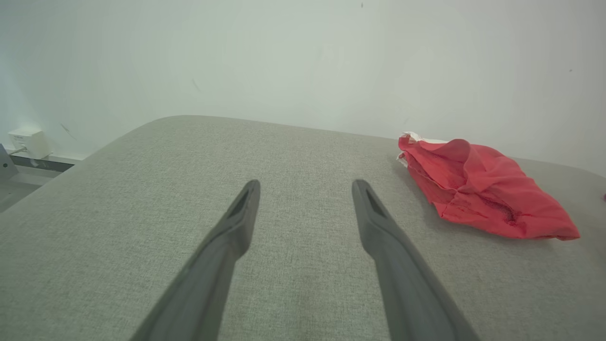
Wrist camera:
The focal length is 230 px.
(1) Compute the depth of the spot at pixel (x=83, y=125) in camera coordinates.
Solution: Estimated at 27.2 in.
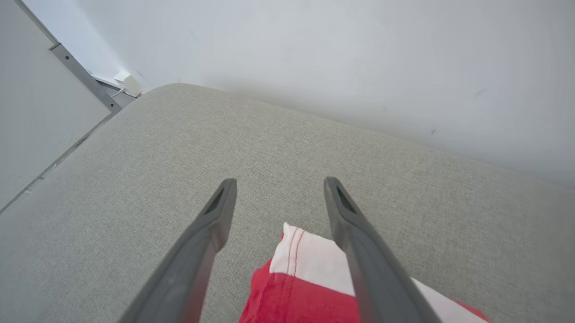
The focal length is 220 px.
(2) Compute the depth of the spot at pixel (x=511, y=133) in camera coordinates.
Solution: Estimated at 12.5 in.
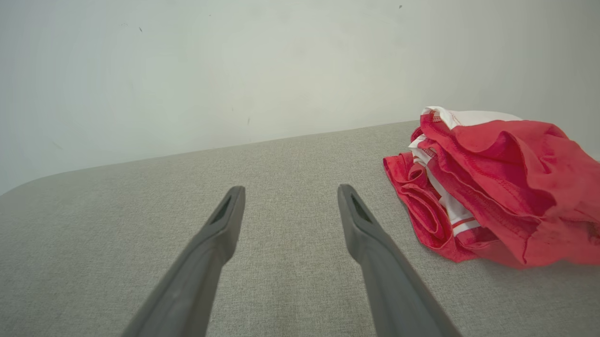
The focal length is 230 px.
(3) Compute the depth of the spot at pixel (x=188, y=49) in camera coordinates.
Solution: Estimated at 21.4 in.
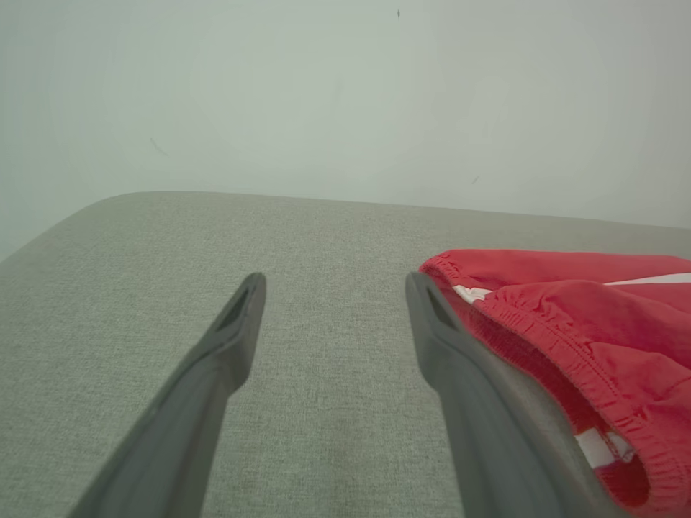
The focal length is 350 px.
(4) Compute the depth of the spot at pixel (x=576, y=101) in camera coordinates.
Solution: Estimated at 23.8 in.
